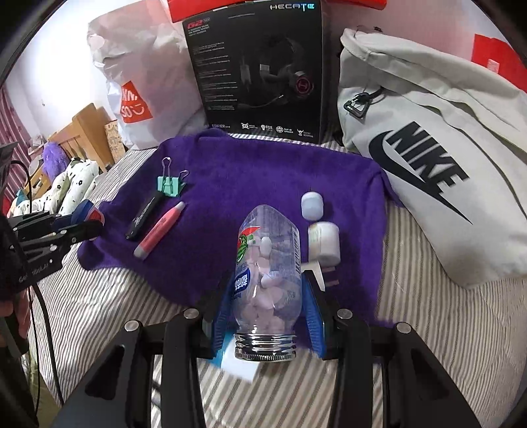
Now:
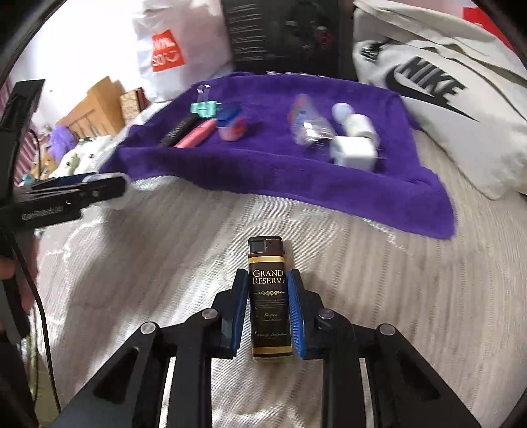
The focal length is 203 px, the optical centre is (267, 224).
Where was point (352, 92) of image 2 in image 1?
[329, 162]
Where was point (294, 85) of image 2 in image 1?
[263, 153]
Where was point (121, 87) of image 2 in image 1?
[106, 114]
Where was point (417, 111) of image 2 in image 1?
[402, 191]
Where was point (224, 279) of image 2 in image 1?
hidden
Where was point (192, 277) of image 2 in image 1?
hidden
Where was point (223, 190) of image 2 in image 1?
[183, 305]
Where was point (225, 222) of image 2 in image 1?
hidden
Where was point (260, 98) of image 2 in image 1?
[226, 169]
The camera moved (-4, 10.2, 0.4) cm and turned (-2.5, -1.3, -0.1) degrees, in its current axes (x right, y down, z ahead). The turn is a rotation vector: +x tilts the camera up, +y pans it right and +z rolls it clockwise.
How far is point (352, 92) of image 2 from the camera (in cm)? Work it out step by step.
Match in image 1: (329, 162)
Lens distortion: too large to triangulate
Estimated depth ≈ 22.4 cm
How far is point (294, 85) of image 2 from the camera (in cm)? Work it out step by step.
Match in image 1: (263, 153)
Lens distortion: too large to triangulate
Estimated depth ≈ 24.9 cm
